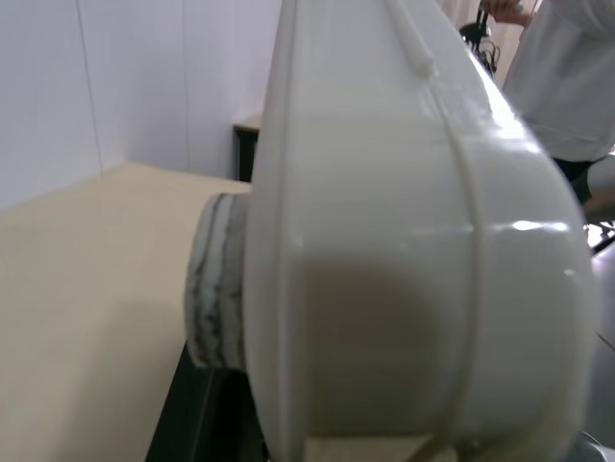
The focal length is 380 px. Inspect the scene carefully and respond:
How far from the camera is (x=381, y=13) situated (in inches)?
2.61

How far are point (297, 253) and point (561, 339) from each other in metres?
0.033

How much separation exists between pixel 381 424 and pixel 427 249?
0.029 metres

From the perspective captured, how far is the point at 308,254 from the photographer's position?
5.4 centimetres

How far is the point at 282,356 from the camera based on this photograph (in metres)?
0.057

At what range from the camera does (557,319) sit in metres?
0.040

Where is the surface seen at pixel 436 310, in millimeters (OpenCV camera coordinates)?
(19, 11, 56)

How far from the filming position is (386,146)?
61 mm

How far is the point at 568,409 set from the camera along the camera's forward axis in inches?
2.02

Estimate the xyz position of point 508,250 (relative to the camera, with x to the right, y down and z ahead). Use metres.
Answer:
(0.030, 0.003, 0.056)

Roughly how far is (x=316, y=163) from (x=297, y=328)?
0.024 m

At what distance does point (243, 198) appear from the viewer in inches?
2.57

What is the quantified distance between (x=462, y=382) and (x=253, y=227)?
3.6 centimetres

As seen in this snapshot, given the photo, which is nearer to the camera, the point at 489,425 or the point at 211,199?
the point at 489,425

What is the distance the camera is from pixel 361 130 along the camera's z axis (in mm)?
61

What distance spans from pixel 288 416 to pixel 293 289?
1.9 centimetres

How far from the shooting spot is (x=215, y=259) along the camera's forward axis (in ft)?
0.203

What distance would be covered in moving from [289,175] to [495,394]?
0.124 ft

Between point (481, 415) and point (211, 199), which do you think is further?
point (211, 199)

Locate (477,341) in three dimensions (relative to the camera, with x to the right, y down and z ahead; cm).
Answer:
(2.4, 1.6, 5.4)
